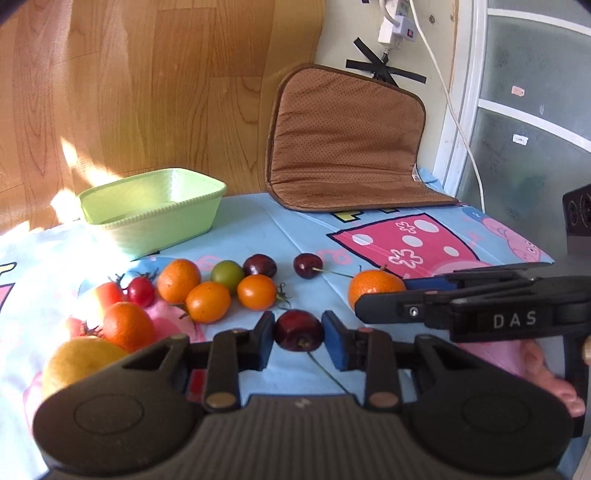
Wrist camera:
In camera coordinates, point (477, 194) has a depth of 0.597 m.
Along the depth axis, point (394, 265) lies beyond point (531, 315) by 0.202 m.
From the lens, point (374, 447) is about 0.043 m away.
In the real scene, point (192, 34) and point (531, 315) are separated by 0.476 m, point to point.
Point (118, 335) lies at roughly 0.142 m from the camera.
